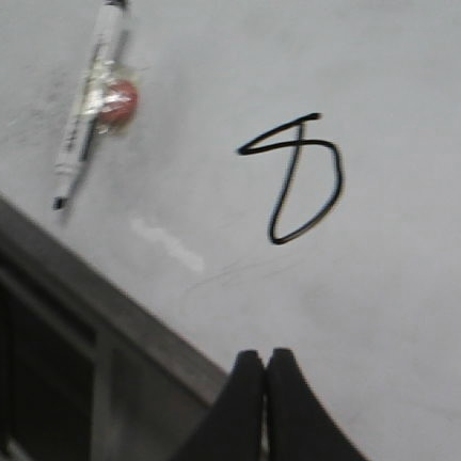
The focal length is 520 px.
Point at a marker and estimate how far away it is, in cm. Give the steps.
Position in the image: (78, 133)
Edge pixels: (74, 100), (100, 107)
Size in the image = √((100 - 74)² + (107 - 100)²) = 27 px
True size ≈ 1.7 cm
Distance from the camera = focal length × true size / size in the image = 520 × 1.7 / 27 = 32.7 cm
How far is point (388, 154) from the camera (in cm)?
27.5
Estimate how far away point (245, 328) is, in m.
0.28
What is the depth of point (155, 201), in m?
0.32
